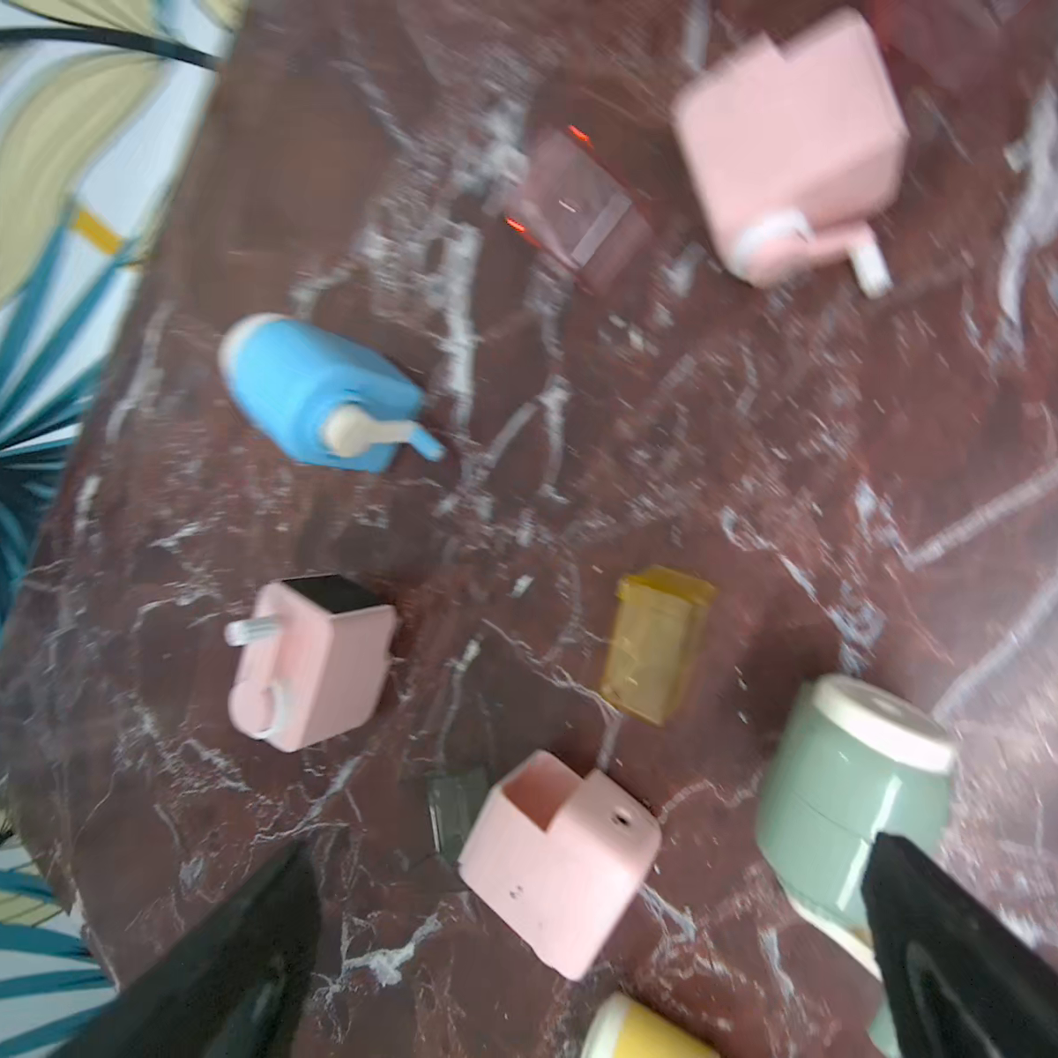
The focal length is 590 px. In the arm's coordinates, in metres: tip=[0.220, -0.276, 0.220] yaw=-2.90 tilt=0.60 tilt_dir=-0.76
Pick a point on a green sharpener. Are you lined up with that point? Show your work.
Green sharpener: pixel (850, 796)
Spot straight below the gripper: (743, 642)
Offset right in the picture ≈ 0.044 m
Offset up in the picture ≈ -0.035 m
Picture right, in the arm's axes = (cos(yaw), sin(yaw)) = (cos(-2.90), sin(-2.90)) = (-0.971, -0.239)
Picture up, in the arm's axes = (-sin(yaw), cos(yaw)) = (0.239, -0.971)
Move = offset right × picture right + offset up × picture up = 0.044 × (-0.971, -0.239) + (-0.035) × (0.239, -0.971) = (-0.051, 0.023) m
New position = tip + move = (0.220, -0.276) + (-0.051, 0.023) = (0.169, -0.253) m
Distance to move = √((-0.051)² + 0.023²) = 0.056 m
Lined up (within 0.02 m)? 0.056 ≥ 0.02, so no
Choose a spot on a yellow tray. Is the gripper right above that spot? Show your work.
Yellow tray: pixel (652, 646)
Spot straight below the gripper: (743, 642)
Offset right in the picture ≈ -0.035 m
Offset up in the picture ≈ 0.004 m
Picture right, in the arm's axes = (cos(yaw), sin(yaw)) = (cos(-2.90), sin(-2.90)) = (-0.971, -0.239)
Picture up, in the arm's axes = (-sin(yaw), cos(yaw)) = (0.239, -0.971)
Move = offset right × picture right + offset up × picture up = -0.035 × (-0.971, -0.239) + 0.004 × (0.239, -0.971) = (0.035, 0.004) m
New position = tip + move = (0.220, -0.276) + (0.035, 0.004) = (0.255, -0.272) m
Distance to move = √(0.035² + 0.004²) = 0.035 m
Lined up (within 0.02 m)? 0.035 ≥ 0.02, so no
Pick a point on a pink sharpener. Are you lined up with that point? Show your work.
Pink sharpener: pixel (558, 876)
Spot straight below the gripper: (743, 642)
Offset right in the picture ≈ -0.078 m
Offset up in the picture ≈ -0.096 m
Picture right, in the arm's axes = (cos(yaw), sin(yaw)) = (cos(-2.90), sin(-2.90)) = (-0.971, -0.239)
Picture up, in the arm's axes = (-sin(yaw), cos(yaw)) = (0.239, -0.971)
Move = offset right × picture right + offset up × picture up = -0.078 × (-0.971, -0.239) + (-0.096) × (0.239, -0.971) = (0.053, 0.112) m
New position = tip + move = (0.220, -0.276) + (0.053, 0.112) = (0.273, -0.164) m
Distance to move = √(0.053² + 0.112²) = 0.124 m
Lined up (within 0.02 m)? 0.124 ≥ 0.02, so no
